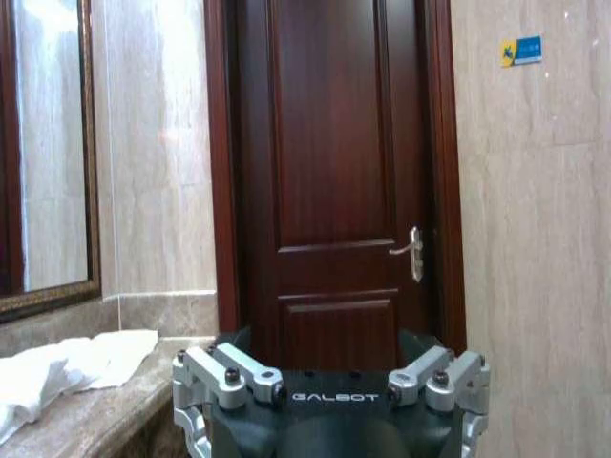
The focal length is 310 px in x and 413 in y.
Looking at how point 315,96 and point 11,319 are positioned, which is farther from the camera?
point 315,96

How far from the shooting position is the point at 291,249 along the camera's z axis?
1.16 metres

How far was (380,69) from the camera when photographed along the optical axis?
112.9 cm

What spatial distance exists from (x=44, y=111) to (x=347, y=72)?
1124mm

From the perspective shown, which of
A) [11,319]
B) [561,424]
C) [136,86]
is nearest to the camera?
[11,319]

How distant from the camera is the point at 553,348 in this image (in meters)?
0.98

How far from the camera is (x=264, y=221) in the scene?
1170mm

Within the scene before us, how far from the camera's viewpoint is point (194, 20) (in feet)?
3.62

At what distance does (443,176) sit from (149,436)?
38.58 inches

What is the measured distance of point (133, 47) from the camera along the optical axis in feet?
3.69

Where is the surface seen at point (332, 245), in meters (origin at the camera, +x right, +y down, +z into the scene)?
(0.087, 0.037, 1.148)

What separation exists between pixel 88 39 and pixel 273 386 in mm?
1245

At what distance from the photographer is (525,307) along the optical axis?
986 mm

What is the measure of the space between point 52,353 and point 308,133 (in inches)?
34.68

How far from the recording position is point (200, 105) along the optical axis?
3.611 ft

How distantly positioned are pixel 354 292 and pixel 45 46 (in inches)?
52.41

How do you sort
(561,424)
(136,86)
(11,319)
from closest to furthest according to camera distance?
(11,319)
(561,424)
(136,86)

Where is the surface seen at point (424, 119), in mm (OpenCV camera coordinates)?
(405, -296, 1089)

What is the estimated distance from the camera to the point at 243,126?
1177 mm

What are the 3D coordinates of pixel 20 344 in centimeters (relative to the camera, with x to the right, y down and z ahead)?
(-71.1, 20.9, 76.2)

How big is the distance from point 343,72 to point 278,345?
2.627 feet

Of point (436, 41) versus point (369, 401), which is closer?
point (369, 401)

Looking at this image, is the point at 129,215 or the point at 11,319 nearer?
the point at 11,319
